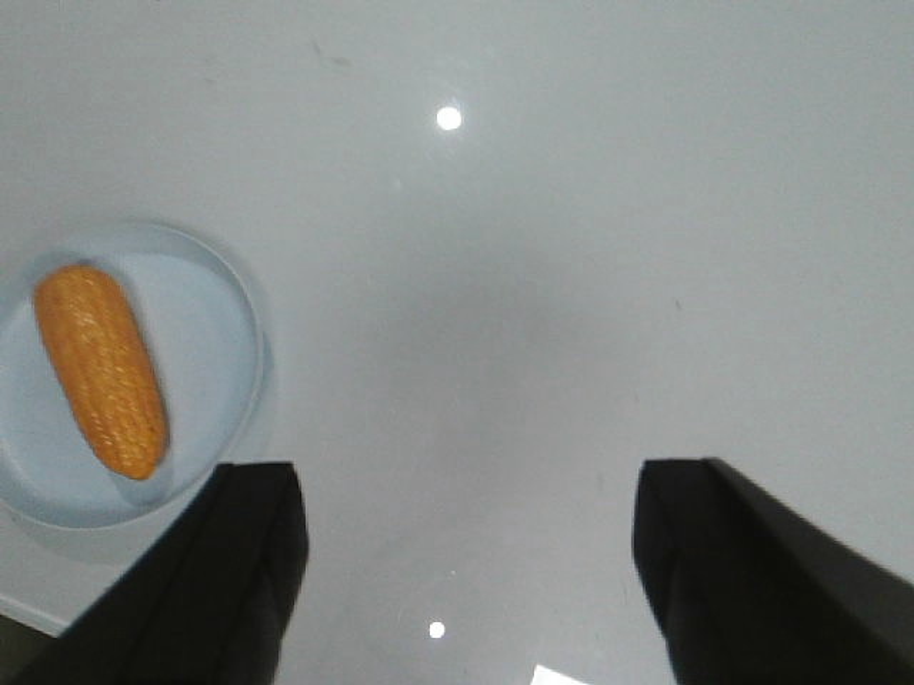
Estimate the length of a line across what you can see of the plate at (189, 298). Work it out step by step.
Real size ≈ 18.2 cm
Edge pixels: (133, 224), (133, 518)
Apparent size = 518 − 224 = 294 px
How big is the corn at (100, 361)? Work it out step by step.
Real size ≈ 13.2 cm
Edge pixels: (64, 267), (145, 478)
Apparent size = √((145 − 64)² + (478 − 267)²) = 226 px
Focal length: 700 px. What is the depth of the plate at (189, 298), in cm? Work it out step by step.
Depth = focal length × real size / apparent size = 700 × 18.2 / 294 = 43.3 cm
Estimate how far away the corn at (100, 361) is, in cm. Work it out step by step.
Depth = focal length × real size / apparent size = 700 × 13.2 / 226 = 40.9 cm
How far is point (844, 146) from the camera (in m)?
0.44
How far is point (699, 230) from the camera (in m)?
0.43
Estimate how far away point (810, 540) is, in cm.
8.4
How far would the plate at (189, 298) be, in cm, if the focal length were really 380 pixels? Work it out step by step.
Depth = focal length × real size / apparent size = 380 × 18.2 / 294 = 23.5 cm
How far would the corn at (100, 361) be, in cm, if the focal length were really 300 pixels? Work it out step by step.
Depth = focal length × real size / apparent size = 300 × 13.2 / 226 = 17.5 cm
